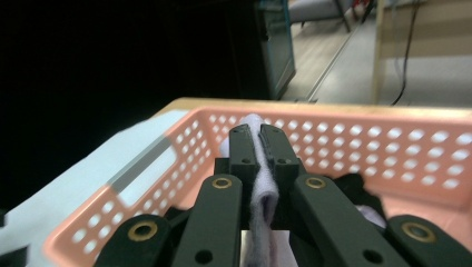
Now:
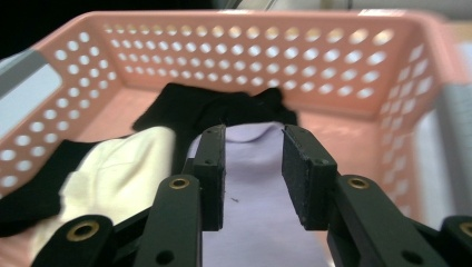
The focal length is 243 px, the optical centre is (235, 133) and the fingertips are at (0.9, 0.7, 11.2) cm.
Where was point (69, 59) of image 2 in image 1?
[184, 141]
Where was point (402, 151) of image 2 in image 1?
out of view
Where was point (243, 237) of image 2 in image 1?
out of view
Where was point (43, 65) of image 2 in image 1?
[169, 146]
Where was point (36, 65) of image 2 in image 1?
[164, 146]
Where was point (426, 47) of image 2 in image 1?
out of view
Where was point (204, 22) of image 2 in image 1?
[296, 118]
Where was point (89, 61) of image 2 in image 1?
[195, 142]
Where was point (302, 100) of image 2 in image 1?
[384, 186]
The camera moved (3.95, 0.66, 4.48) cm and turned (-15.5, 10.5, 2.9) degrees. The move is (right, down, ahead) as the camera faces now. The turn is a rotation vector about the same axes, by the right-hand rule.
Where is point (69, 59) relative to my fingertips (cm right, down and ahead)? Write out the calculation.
In image 1: (184, 141)
Lens distortion: small
Corrected for the turn = (184, 141) rotated by (15.5, -10.5, -2.9) degrees = (131, 77)
Disparity in x = 131 - 69 = 62 px
Pixels from centre = 131 - 235 = -104 px
Depth = (focal length × move right - pixels from centre × move ahead) / disparity = (243 × 3.95 - (-104) × 4.48) / 62 = (959.85 - (-465.92)) / 62 = 1425.77 / 62 = 23.0 cm
Right of the camera ≈ -15.9 cm
Down from the camera ≈ -7.1 cm
From the fingertips = (right, down, depth) - fingertips = (-15.9, -7.1, 23.0) - (0.9, 0.7, 11.2) = (-16.8, -7.8, 11.8) cm
Between the fingers? no
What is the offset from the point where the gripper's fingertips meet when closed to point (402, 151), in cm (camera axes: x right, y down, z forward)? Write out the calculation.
In image 1: out of view, so can't triangulate
Estimated depth ≈ 13.8 cm
Right of the camera = (x - centre x) × depth / focal length = (402 - 235) × 13.8 / 243 = 9.5 cm
Down from the camera = (y - centre y) × depth / focal length = (151 - 133) × 13.8 / 243 = 1.0 cm
From the fingertips = (right, down, depth) - fingertips = (9.5, 1.0, 13.8) - (0.9, 0.7, 11.2) = (8.6, 0.3, 2.6) cm
Between the fingers? no
